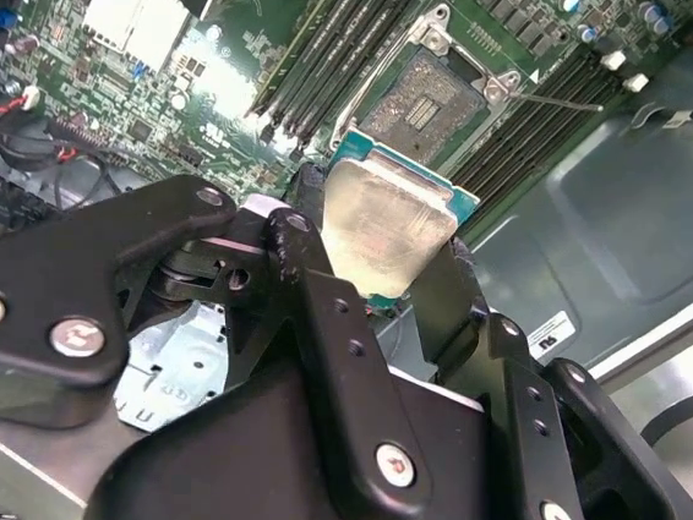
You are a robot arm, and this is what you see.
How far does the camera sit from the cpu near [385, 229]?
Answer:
5.8 in
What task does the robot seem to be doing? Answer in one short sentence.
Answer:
It seems to be installing a chip in a socket or removing it from one.
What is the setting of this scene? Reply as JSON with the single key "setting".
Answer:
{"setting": "inside an open metal computer case with a green circuit board"}
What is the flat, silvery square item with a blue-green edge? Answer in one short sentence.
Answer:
It is a computer processor with a metal lid.
